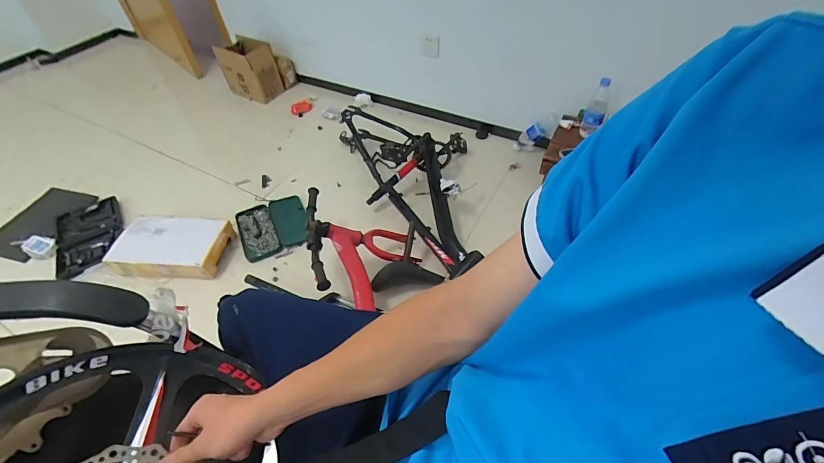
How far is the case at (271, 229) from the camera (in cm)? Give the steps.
Opposite edges: (240, 239), (307, 215)
Real size ≈ 26.2 cm
Size in the image = √((307 − 240)² + (239 − 215)²) = 71 px
Focal length ≈ 370 px
Distance = focal length × real size / size in the image = 370 × 26.2 / 71 = 136.5 cm
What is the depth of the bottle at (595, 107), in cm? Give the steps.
Opposite edges: (610, 77), (584, 138)
Real size ≈ 23.0 cm
Size in the image = √((610 − 584)² + (138 − 77)²) = 66 px
Distance = focal length × real size / size in the image = 370 × 23.0 / 66 = 128.9 cm
